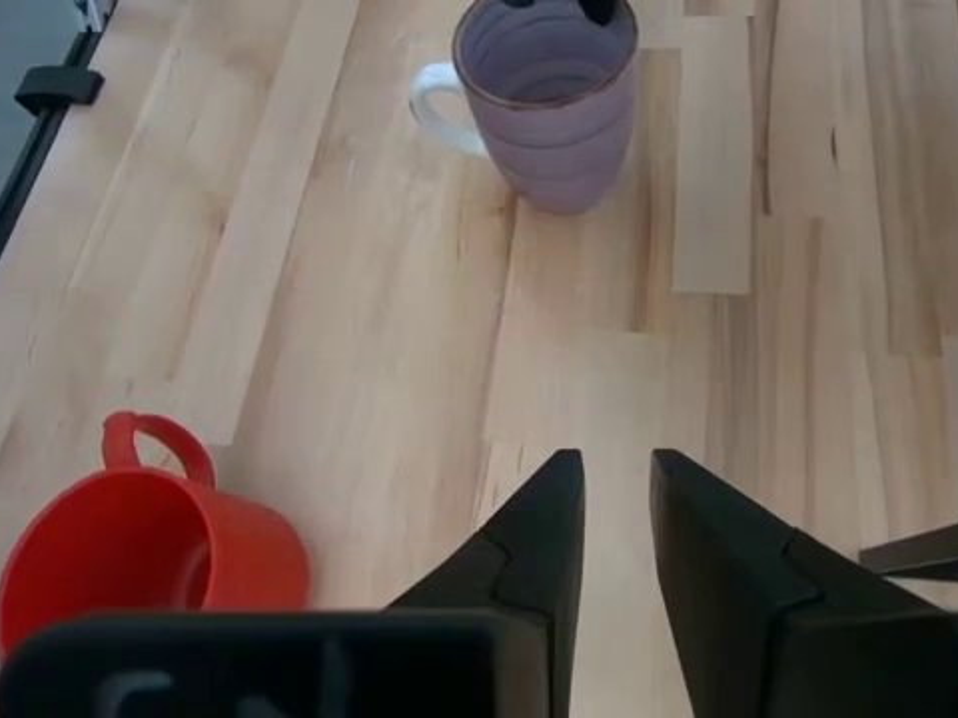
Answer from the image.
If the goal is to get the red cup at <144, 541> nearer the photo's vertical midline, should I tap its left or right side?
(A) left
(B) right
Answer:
(A) left
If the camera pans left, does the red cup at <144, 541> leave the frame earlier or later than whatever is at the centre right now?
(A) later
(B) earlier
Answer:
(A) later
